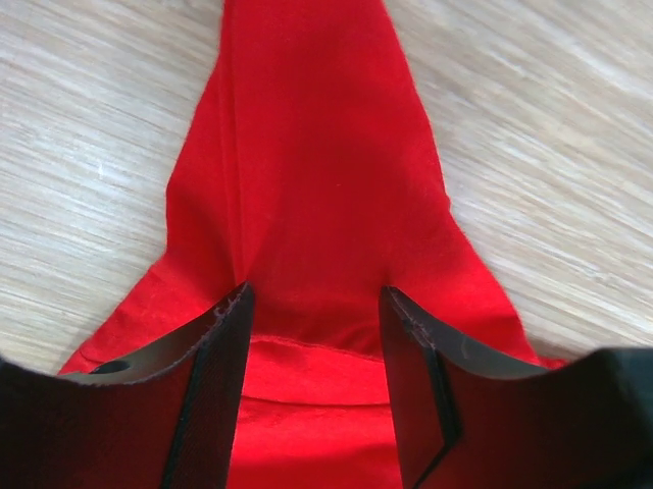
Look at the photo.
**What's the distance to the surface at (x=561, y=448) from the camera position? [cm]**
Roughly 4.5 centimeters from the viewpoint.

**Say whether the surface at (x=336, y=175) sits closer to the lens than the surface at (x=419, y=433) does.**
Nope

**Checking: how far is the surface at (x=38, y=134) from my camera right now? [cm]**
Close to 12.6 centimeters.

